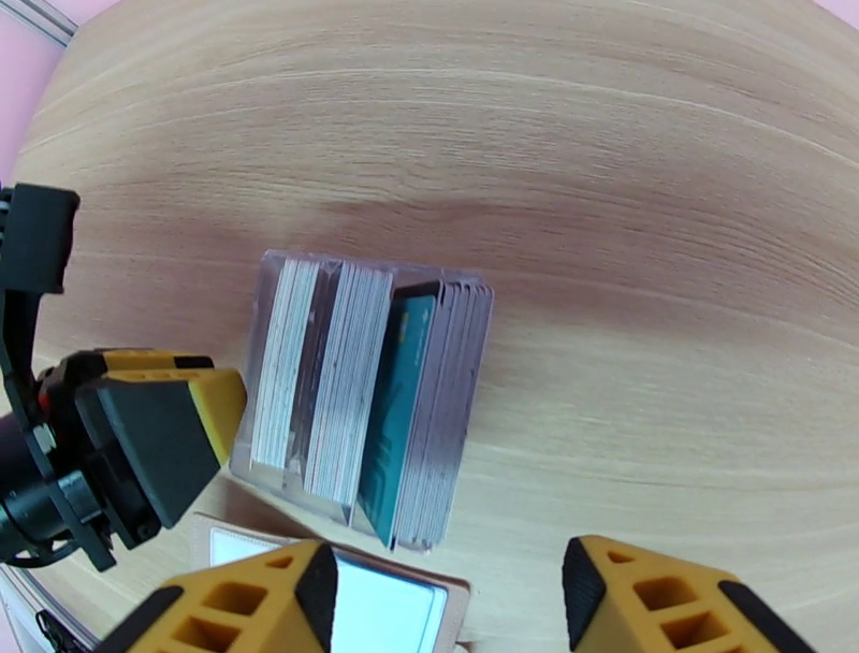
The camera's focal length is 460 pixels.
how far from the teal card at pixel [393, 415] are the gripper tips right now
(Unit: centimeters) Tell me briefly.
Approximately 7 centimeters.
